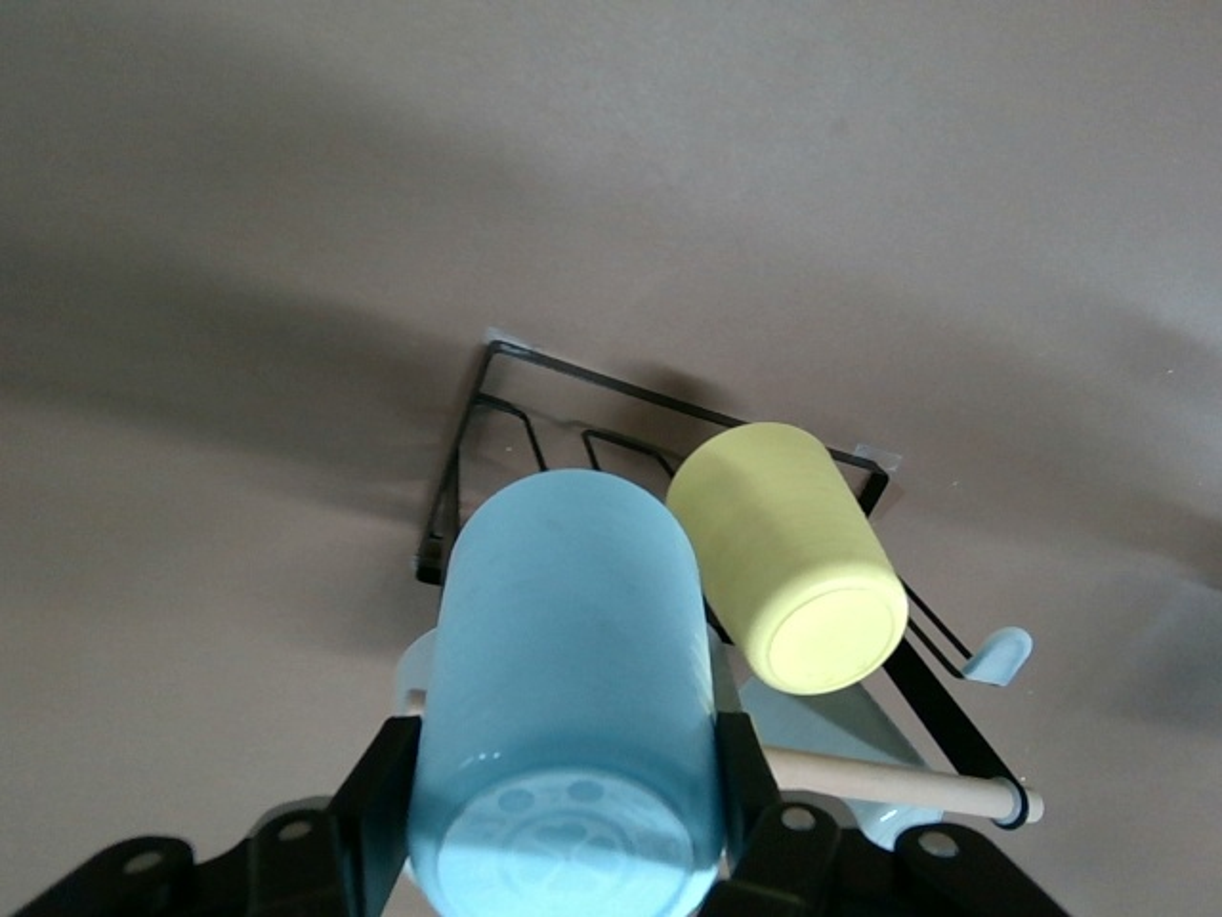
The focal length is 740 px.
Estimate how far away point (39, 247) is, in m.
0.291
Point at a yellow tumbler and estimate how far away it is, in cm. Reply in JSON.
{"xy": [804, 587], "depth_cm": 24.2}
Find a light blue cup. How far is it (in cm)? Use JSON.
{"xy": [566, 797], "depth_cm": 12.1}
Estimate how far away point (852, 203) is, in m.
0.350
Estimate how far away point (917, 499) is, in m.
0.441
